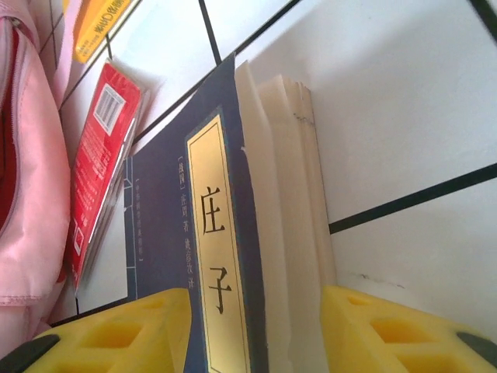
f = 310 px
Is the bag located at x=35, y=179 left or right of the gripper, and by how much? Left by 16.1 cm
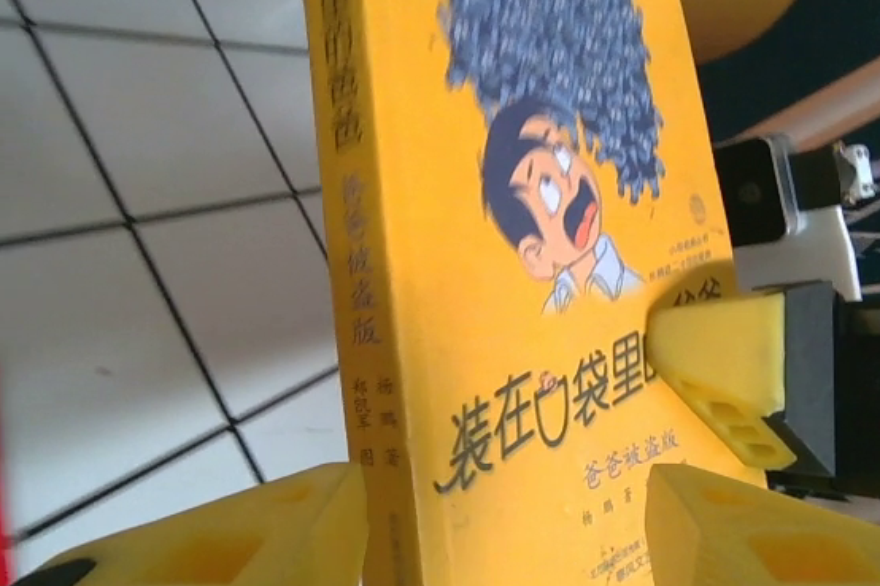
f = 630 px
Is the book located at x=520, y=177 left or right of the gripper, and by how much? Right by 0.3 cm
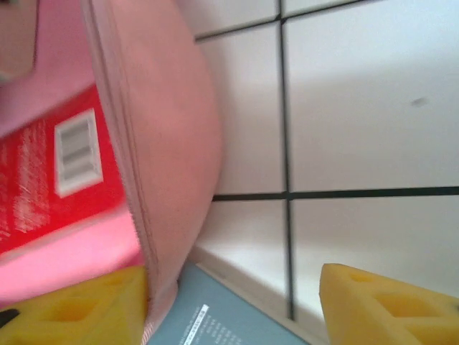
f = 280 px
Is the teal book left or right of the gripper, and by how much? Left by 1.3 cm
